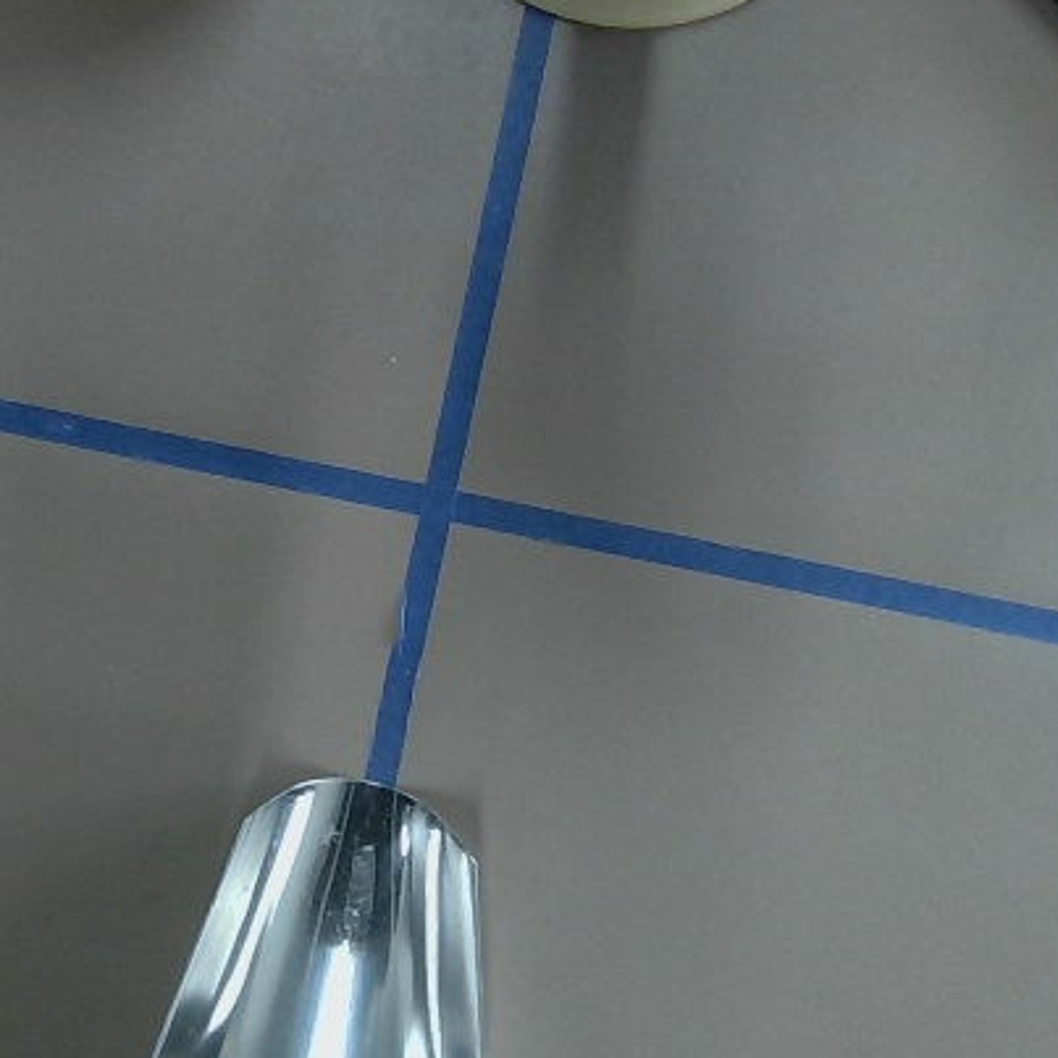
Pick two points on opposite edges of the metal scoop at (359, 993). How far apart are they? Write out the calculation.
True span ≈ 8.9 cm
Opposite edges: (177, 993), (481, 993)
Span in pixels = 481 - 177 = 304 px
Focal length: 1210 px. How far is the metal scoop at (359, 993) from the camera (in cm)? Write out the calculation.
Depth = focal length · true span / span in pixels = 1210 · 8.9 / 304 = 35.4 cm
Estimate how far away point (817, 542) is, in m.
0.379
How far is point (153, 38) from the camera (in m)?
0.383
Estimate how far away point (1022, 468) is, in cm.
37.9
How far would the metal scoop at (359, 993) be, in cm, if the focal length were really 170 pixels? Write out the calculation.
Depth = focal length · true span / span in pixels = 170 · 8.9 / 304 = 5.0 cm
